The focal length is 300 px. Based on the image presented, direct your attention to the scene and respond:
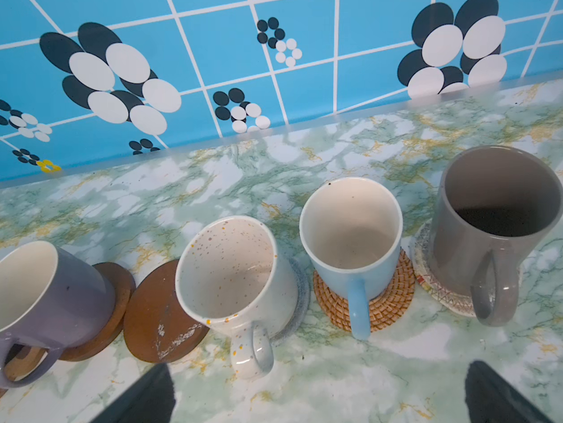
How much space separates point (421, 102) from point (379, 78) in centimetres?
7.4

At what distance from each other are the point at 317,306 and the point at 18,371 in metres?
0.351

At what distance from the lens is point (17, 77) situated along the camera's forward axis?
1.587ft

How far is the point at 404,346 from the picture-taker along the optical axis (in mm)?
274

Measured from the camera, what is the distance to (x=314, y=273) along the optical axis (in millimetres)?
334

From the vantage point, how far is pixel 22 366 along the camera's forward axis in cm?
38.8

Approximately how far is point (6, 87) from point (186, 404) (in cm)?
50.3

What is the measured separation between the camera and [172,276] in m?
0.382

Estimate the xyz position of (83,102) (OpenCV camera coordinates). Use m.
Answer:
(-0.304, -0.161, 0.510)

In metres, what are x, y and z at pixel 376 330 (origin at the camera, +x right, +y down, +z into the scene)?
(0.095, 0.109, 0.287)

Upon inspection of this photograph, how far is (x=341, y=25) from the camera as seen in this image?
0.392 m

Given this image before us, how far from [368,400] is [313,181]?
246 millimetres

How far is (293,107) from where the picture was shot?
0.492 meters

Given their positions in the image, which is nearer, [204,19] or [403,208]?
[403,208]

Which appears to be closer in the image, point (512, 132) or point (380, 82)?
point (512, 132)

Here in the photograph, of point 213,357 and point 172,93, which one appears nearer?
point 213,357

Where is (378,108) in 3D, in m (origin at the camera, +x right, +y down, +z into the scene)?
(0.154, -0.151, 0.453)

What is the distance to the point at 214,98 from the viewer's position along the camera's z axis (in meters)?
0.489

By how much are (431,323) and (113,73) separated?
1.702ft

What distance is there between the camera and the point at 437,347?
265 mm

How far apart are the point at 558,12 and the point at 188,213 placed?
562 mm

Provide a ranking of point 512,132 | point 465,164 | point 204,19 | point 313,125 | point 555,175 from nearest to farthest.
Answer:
point 555,175 → point 465,164 → point 512,132 → point 204,19 → point 313,125

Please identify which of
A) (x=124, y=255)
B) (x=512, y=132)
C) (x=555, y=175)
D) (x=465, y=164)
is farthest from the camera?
(x=124, y=255)
